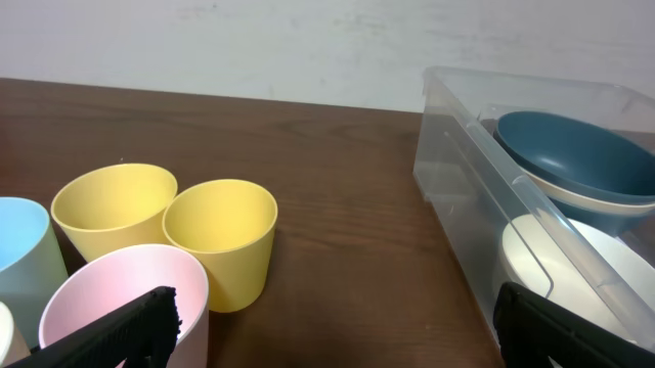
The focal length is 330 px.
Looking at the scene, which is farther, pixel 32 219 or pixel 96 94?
pixel 96 94

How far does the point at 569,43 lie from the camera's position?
0.557 m

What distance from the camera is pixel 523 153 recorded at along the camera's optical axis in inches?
16.32

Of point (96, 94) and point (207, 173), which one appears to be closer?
point (207, 173)

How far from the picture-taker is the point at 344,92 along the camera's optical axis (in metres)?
0.596

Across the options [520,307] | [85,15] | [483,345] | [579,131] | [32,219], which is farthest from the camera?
[85,15]

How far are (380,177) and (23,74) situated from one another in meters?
0.628

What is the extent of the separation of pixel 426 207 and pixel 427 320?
6.06 inches

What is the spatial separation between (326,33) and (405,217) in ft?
1.105

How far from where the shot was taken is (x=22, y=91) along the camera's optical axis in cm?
53.0

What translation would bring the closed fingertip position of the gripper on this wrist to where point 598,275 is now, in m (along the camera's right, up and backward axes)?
(0.126, -0.009, -0.058)

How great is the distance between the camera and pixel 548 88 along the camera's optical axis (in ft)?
1.342

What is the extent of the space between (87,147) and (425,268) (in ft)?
1.436

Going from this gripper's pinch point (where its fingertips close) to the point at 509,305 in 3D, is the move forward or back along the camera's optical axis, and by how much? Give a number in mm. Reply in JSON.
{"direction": "back", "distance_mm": 17}

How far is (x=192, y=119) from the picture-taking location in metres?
0.513

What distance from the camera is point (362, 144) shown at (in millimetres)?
503

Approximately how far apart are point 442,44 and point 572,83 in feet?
0.697

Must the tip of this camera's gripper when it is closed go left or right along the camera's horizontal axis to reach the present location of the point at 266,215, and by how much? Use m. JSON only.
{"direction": "left", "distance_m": 0.048}

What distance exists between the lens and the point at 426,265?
32.5 centimetres

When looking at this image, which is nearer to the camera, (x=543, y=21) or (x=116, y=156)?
(x=116, y=156)

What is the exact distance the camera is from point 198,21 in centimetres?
52.3

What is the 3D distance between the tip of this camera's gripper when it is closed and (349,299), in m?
0.202

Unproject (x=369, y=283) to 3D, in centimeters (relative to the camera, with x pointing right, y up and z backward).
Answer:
(3.6, -9.0, -30.1)

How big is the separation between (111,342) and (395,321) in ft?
0.794

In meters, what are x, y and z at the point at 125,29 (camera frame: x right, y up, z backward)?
(-0.328, 0.250, -0.526)

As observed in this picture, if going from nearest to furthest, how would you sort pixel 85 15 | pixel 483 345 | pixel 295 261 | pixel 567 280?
pixel 567 280
pixel 483 345
pixel 295 261
pixel 85 15

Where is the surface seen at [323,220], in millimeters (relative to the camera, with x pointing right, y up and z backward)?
(-7, -39, -363)
